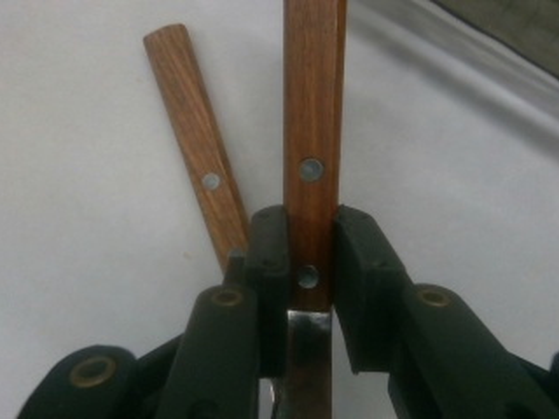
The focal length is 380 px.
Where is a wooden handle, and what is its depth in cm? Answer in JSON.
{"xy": [311, 114], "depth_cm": 7.9}
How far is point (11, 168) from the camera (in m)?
0.148
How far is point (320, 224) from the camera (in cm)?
8.3
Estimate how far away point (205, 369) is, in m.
0.052
